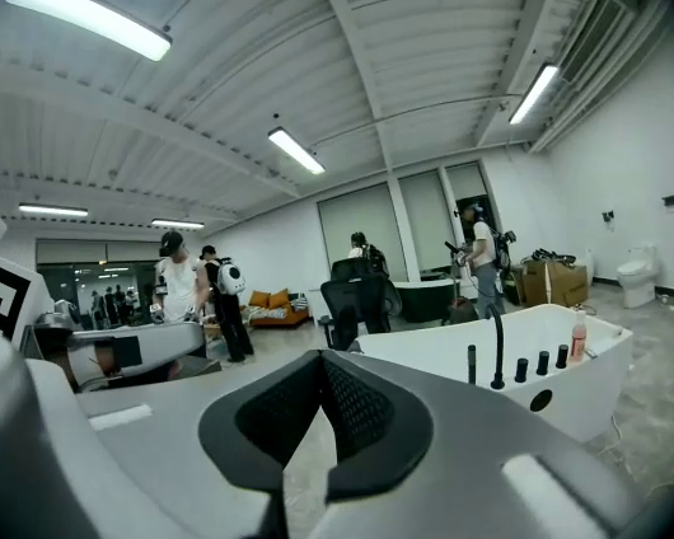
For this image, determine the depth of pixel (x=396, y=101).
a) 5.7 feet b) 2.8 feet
a
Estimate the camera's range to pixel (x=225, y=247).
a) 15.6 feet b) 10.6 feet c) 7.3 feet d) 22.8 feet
a
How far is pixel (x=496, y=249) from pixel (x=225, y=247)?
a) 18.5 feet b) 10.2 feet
a
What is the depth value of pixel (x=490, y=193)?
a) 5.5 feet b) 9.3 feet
b
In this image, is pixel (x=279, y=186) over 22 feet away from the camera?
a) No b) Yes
a
